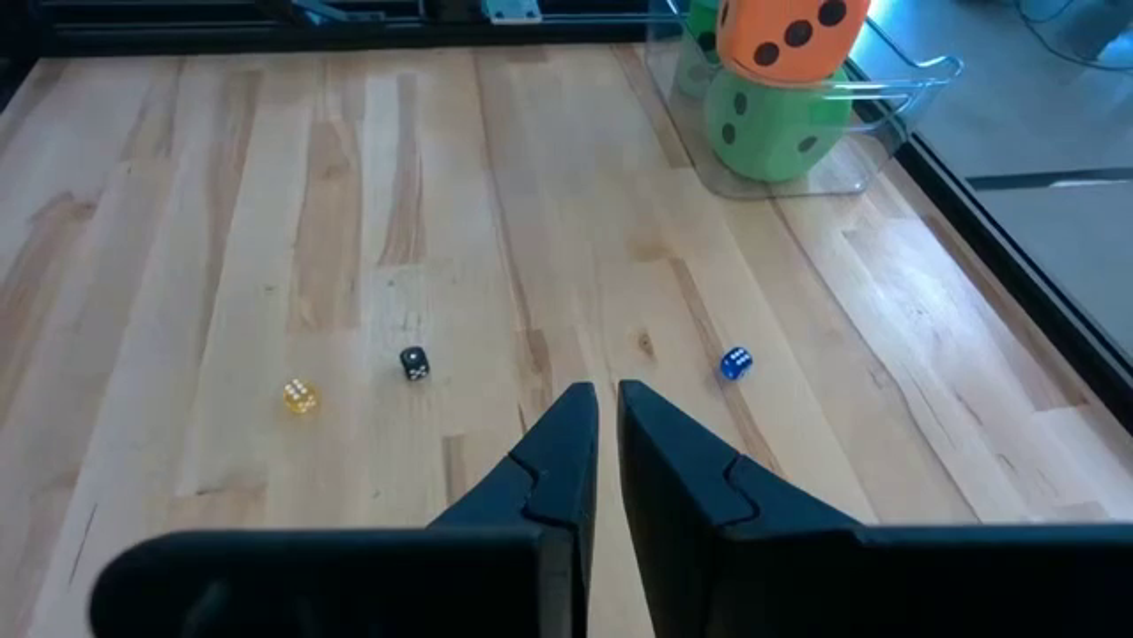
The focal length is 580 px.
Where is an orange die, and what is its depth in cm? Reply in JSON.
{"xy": [788, 38], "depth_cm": 36.9}
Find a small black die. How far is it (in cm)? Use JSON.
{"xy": [415, 362], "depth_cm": 32.5}
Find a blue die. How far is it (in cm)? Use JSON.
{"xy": [737, 360], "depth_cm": 34.2}
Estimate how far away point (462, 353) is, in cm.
34.4
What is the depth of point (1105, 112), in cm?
229.2
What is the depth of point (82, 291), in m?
0.35
